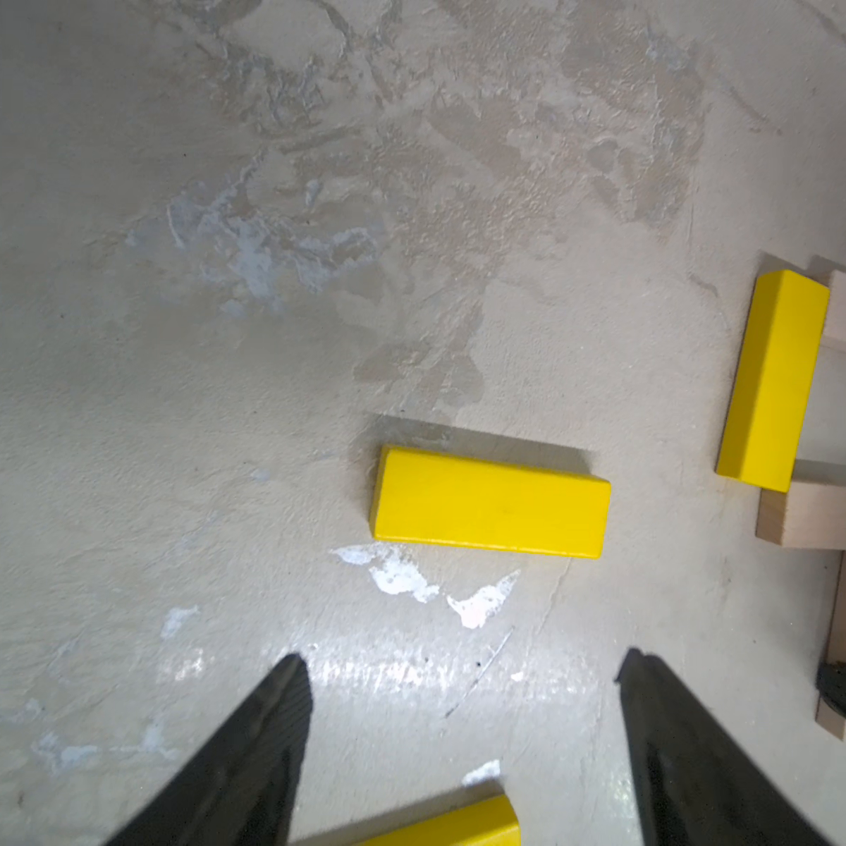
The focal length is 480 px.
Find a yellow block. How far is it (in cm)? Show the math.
Position in the image: (449, 500)
Edge pixels: (375, 491), (605, 526)
Span in pixels = √((605 − 375)² + (526 − 491)²) = 233 px
Real span ≈ 9.0 cm
Distance = focal length × real span ÷ span in pixels = 480 × 9.0 ÷ 233 = 18.5 cm
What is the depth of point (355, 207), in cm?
17.0
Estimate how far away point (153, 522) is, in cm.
15.6
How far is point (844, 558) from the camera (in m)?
0.25
